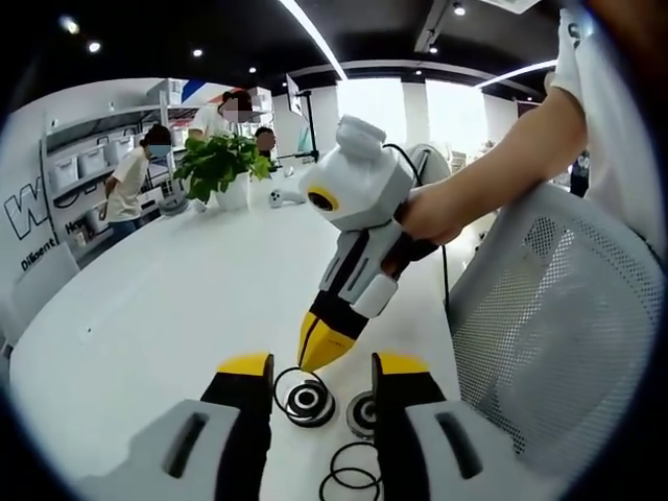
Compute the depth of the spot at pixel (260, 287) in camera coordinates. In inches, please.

Maybe 13 inches.

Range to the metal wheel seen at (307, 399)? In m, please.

It's roughly 0.15 meters from the lens.

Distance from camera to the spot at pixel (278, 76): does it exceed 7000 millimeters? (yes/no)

no

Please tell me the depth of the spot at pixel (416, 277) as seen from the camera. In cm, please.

Approximately 31 centimeters.

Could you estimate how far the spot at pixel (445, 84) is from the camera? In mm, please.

Roughly 3726 millimeters from the viewpoint.

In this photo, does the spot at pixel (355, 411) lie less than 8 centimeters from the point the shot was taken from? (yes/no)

no

